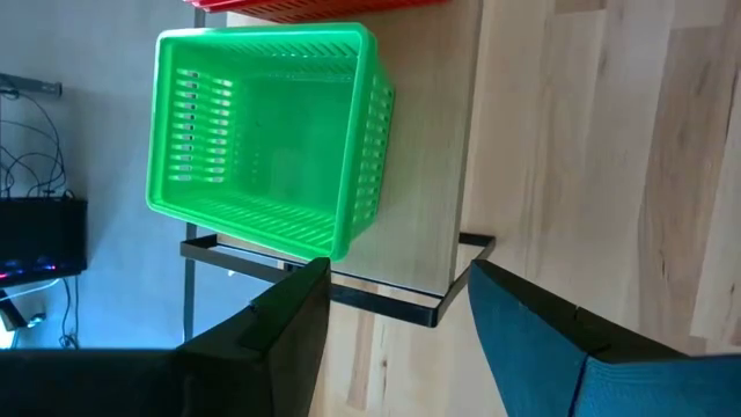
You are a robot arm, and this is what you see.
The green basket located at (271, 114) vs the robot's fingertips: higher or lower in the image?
The green basket located at (271, 114) is higher in the image.
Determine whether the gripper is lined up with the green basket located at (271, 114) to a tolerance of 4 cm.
no
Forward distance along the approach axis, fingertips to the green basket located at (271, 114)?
The green basket located at (271, 114) is 0.177 m ahead.
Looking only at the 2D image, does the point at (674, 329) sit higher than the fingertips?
No.
